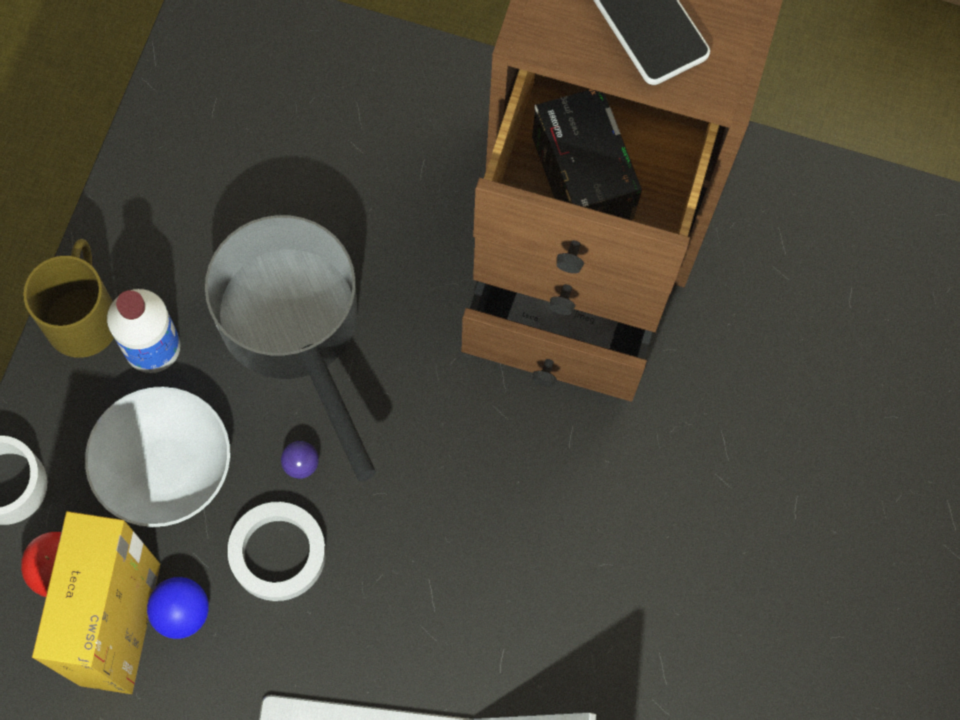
camera range to the ball @ (177, 607) - 5.9ft.
camera range to the bowl @ (157, 456) - 6.3ft.
nearer of the surface at (236, 542) and the surface at (607, 57) - The surface at (607, 57).
the box @ (97, 604) depth from viewpoint - 5.4ft.
the surface at (607, 57)–the bowl @ (157, 456) distance - 2.3ft.
camera-to-surface at (914, 572) distance - 6.2ft.
